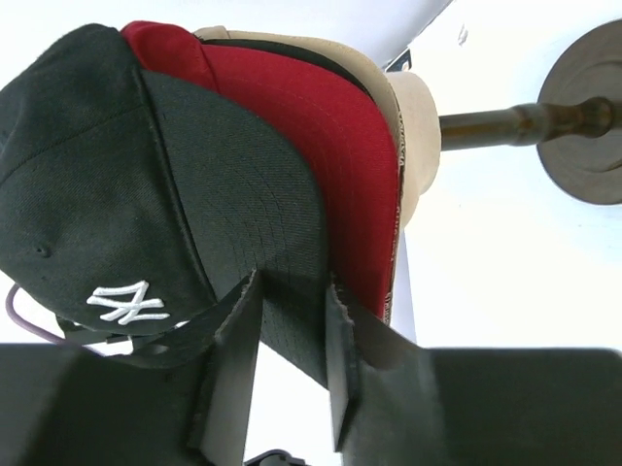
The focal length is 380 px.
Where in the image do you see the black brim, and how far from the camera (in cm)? x=282, y=233, 13.8 cm
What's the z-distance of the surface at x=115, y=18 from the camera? 48.0 cm
